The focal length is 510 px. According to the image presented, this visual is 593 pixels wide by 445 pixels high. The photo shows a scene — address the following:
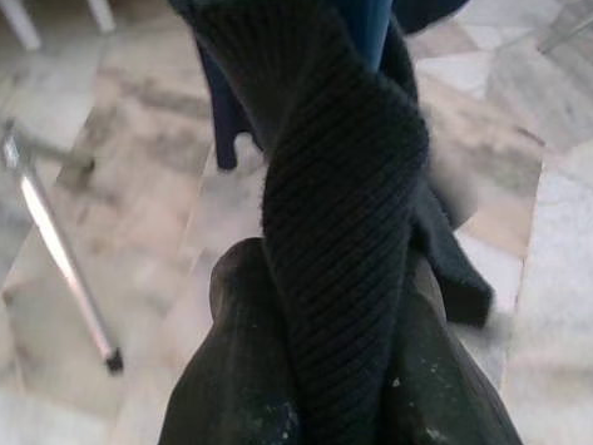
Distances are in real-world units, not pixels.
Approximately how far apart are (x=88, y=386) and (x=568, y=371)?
72.8 centimetres

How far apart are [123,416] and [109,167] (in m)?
0.497

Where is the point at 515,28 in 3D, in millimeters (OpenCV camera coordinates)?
(505, -447, 1209)

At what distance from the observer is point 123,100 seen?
112.1 cm

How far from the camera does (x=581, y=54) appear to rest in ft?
3.770

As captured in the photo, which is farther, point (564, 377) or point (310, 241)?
point (564, 377)

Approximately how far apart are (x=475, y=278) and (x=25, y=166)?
68.8cm

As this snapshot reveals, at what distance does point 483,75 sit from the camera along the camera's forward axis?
1.125m

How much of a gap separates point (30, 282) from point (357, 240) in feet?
3.087

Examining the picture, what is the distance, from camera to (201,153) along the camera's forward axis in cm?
102.0

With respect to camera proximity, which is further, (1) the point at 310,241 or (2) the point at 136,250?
(2) the point at 136,250

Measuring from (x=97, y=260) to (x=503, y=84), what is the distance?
896 millimetres

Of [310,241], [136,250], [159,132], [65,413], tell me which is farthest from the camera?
[159,132]

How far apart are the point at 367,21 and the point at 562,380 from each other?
831 millimetres

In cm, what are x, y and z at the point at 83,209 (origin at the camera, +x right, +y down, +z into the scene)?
(-40.2, -2.3, 95.2)

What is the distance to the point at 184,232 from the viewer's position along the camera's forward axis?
0.913 meters

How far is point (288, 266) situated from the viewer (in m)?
0.061

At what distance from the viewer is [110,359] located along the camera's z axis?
75.6 cm

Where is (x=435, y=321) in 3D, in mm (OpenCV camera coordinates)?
(18, 13, 66)

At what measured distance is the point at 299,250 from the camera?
2.37 inches

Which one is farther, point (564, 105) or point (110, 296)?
point (564, 105)

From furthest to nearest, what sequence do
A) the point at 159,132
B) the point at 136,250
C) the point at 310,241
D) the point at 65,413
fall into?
the point at 159,132
the point at 136,250
the point at 65,413
the point at 310,241

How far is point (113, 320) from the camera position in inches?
32.43
